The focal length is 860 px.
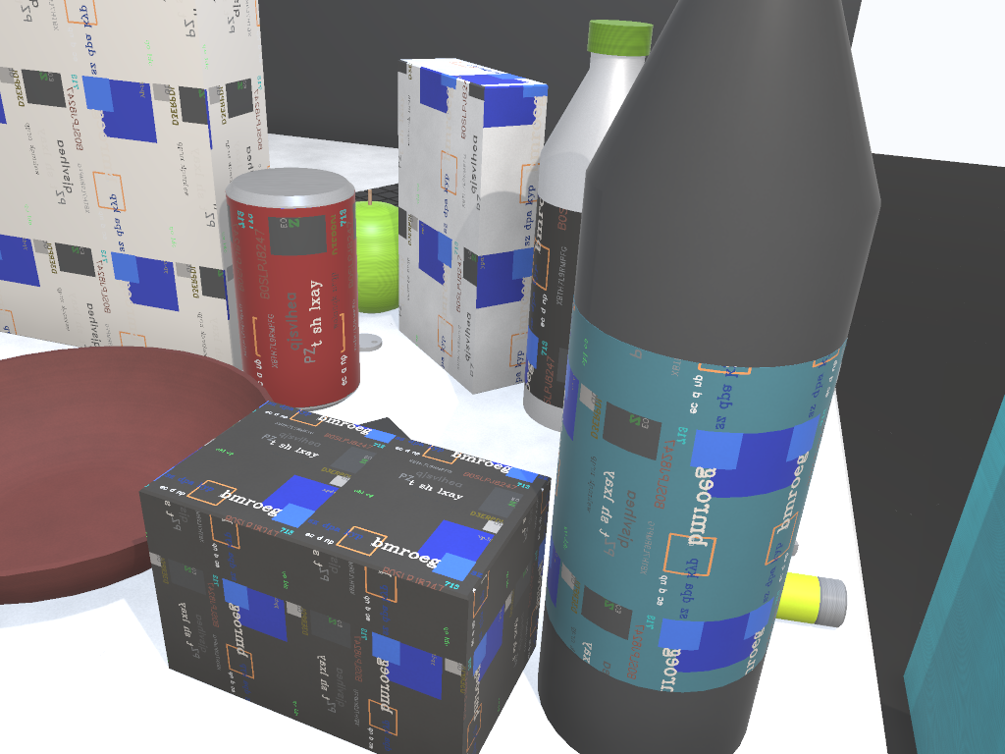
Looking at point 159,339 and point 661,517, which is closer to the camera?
point 661,517

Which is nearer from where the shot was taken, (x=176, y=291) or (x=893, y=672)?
(x=176, y=291)

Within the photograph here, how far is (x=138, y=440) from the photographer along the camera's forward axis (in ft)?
1.40

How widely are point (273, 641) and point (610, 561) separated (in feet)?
0.38

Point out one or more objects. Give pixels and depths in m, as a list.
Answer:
- can (296, 283): 0.440 m

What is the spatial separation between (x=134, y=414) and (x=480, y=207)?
20.5 cm

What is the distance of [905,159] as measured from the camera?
14.421ft

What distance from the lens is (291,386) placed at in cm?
46.6

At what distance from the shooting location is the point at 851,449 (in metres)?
1.78

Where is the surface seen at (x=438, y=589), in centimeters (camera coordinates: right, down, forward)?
(-1.8, 5.9, 24.0)

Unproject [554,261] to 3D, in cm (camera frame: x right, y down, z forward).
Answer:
(2.6, -5.8, 43.6)

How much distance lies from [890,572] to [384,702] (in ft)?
4.47

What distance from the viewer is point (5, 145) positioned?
1.593ft

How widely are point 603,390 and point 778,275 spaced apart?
5.5cm

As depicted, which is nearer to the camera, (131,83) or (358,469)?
(358,469)

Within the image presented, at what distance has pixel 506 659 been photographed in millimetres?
291

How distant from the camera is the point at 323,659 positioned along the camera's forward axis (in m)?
0.27

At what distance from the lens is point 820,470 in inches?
17.79
